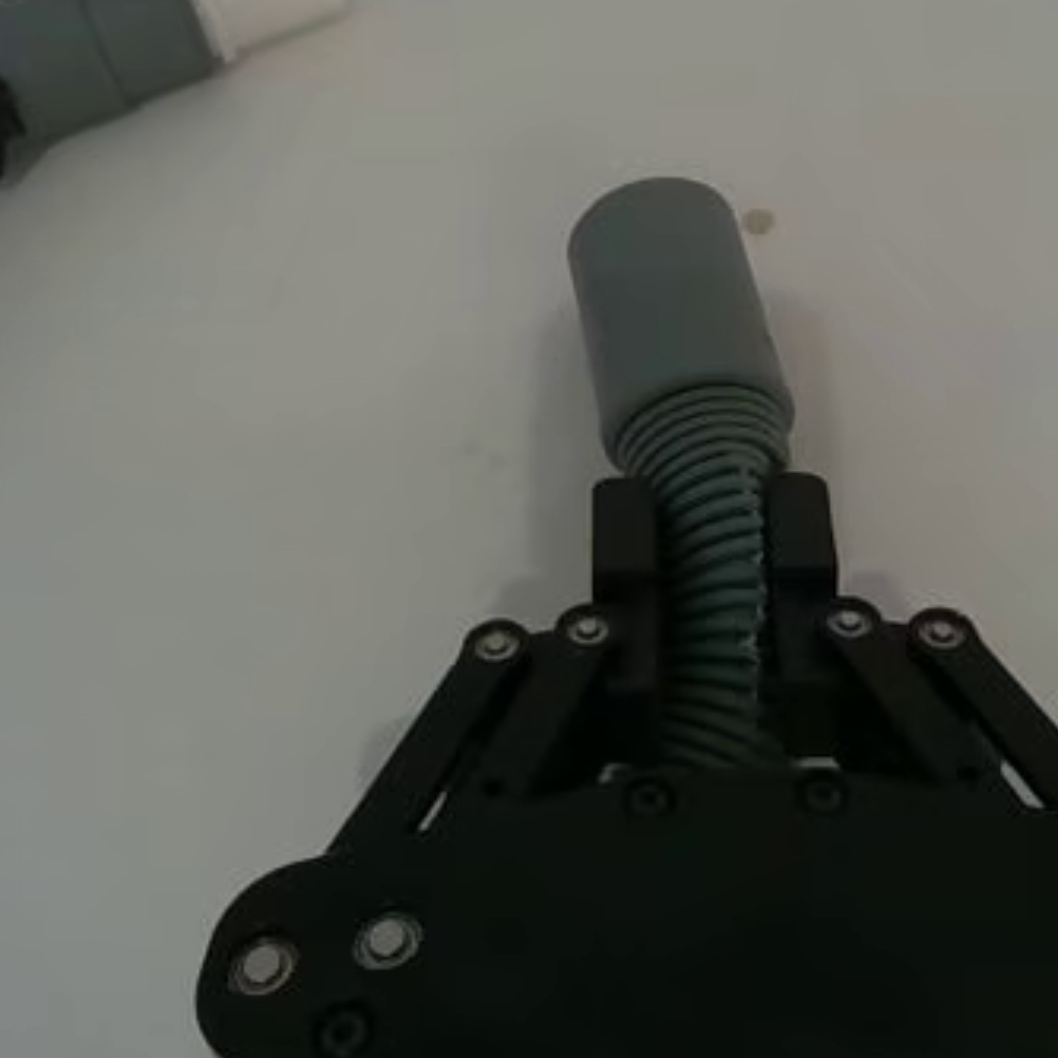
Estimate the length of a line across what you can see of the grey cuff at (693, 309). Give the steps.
Actual span ≈ 2.6 cm
Endpoints: (583, 338), (758, 293)
Span in the image = √((758 − 583)² + (338 − 293)²) = 181 px
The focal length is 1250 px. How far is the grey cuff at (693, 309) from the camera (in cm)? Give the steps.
Depth = focal length × actual span / span in the image = 1250 × 2.6 / 181 = 18.0 cm
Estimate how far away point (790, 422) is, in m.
0.175
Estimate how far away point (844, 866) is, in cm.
10.6
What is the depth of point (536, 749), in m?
0.135
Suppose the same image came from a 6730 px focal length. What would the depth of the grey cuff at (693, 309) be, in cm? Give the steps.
Depth = focal length × actual span / span in the image = 6730 × 2.6 / 181 = 96.7 cm
